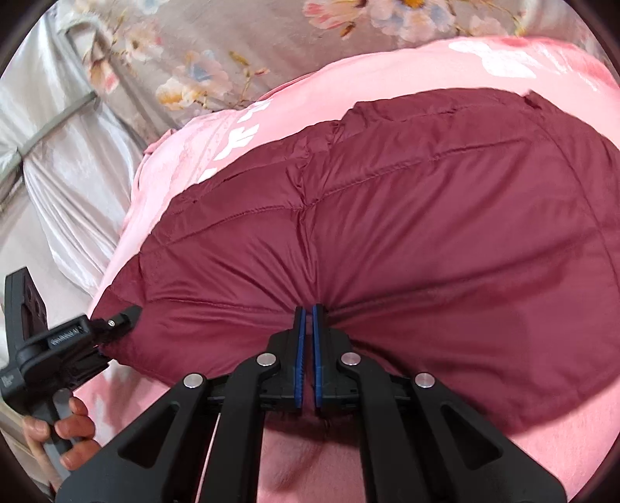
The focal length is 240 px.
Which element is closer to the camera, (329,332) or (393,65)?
(329,332)

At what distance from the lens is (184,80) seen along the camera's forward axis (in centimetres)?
50.0

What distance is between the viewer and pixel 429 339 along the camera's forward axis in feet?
0.30

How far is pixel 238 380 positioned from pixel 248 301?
0.235ft

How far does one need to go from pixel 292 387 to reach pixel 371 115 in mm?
202

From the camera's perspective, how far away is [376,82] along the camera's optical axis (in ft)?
1.09

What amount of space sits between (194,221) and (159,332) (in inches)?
3.70

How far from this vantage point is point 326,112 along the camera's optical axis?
1.145ft

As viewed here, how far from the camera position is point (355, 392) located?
2.56 inches

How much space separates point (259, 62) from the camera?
472 mm

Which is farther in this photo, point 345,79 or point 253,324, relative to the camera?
point 345,79

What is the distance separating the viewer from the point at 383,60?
37.0 cm

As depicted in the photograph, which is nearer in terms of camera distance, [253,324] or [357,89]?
[253,324]

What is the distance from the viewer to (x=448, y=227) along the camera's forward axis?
10.5 cm

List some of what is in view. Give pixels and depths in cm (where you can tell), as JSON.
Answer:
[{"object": "maroon quilted puffer jacket", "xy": [426, 232], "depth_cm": 10.9}, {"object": "pink blanket", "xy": [174, 174], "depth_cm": 48.0}, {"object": "grey bedsheet", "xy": [194, 50]}]

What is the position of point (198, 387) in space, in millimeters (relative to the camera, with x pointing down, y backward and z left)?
(43, -60, 35)

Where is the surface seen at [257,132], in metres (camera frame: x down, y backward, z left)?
(-0.245, -0.441, 0.107)

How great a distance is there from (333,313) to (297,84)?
0.59m
